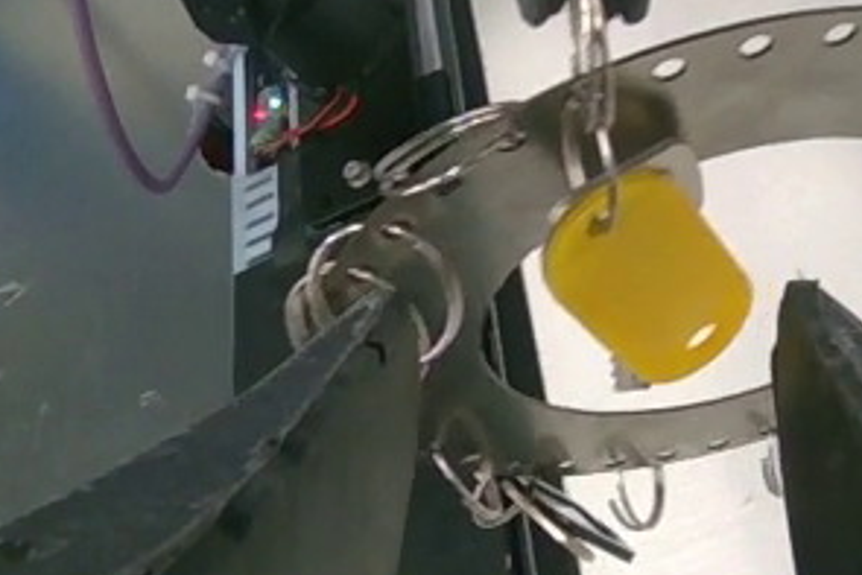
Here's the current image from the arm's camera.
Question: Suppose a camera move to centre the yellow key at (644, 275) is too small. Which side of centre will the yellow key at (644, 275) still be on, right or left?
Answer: Right.

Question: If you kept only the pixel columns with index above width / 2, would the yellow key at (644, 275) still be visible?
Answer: Yes.

